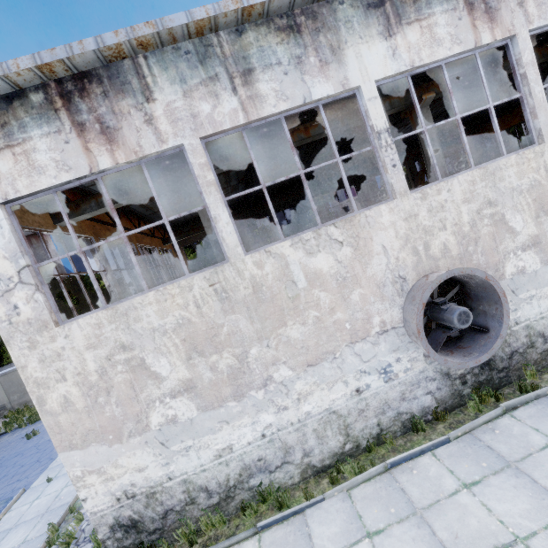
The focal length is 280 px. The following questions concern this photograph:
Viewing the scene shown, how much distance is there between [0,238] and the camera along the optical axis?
5542 millimetres

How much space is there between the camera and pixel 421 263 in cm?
670

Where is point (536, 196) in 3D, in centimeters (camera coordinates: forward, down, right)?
(700, -192, 649)

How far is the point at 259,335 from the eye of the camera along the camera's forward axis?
6.29 meters

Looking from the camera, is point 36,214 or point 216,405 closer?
point 216,405

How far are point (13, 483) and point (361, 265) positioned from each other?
16.4m

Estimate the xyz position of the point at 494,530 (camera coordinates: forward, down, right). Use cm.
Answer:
(441, 401, 344)

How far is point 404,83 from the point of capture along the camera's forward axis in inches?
480

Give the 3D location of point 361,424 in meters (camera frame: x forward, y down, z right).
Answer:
(6.71, 3.57, 2.08)

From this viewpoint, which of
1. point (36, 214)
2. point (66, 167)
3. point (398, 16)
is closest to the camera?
point (66, 167)

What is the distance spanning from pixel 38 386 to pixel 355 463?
706 centimetres

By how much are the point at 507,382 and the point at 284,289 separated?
244 inches

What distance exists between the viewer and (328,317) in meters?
6.48

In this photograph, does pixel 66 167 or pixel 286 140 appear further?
pixel 286 140

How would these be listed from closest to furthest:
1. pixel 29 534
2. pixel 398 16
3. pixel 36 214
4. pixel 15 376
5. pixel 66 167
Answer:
pixel 66 167 → pixel 398 16 → pixel 36 214 → pixel 29 534 → pixel 15 376

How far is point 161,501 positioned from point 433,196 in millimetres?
9226

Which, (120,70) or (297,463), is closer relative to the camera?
(120,70)

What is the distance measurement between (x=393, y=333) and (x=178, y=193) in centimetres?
1399

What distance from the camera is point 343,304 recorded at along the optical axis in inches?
256

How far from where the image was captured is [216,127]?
19.5 feet

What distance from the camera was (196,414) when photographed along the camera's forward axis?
6197 mm

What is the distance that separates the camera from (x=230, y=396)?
6273 millimetres

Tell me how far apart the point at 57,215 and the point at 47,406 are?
536 centimetres
